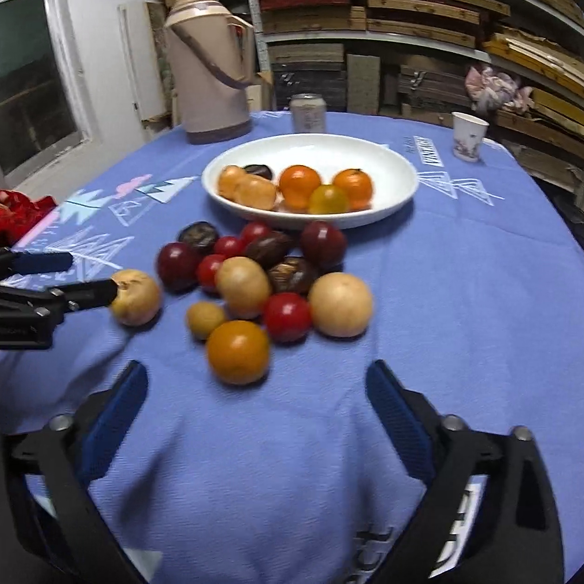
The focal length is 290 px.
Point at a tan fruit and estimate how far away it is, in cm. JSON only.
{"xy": [341, 302], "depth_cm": 17.2}
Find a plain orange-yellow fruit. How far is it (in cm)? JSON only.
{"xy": [238, 348], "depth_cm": 15.4}
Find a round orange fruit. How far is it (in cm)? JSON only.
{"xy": [300, 181], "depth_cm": 26.5}
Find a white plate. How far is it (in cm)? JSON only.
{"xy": [330, 153], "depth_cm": 38.9}
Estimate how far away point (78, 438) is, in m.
0.060
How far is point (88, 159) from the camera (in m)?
1.204
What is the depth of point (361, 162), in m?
0.360
